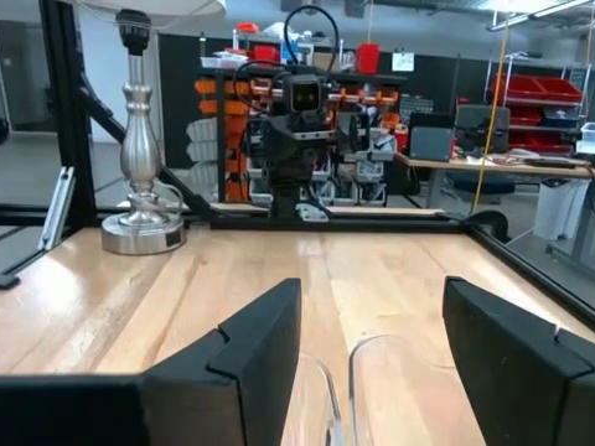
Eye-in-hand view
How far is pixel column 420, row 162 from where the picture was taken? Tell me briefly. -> Approximately 7.1 feet.
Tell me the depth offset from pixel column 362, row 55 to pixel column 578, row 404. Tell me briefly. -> -6.8 feet.
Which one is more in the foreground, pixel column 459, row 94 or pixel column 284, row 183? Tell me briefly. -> Pixel column 284, row 183 is closer to the camera.
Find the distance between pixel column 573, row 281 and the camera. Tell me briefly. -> Somewhere near 8.1 feet.
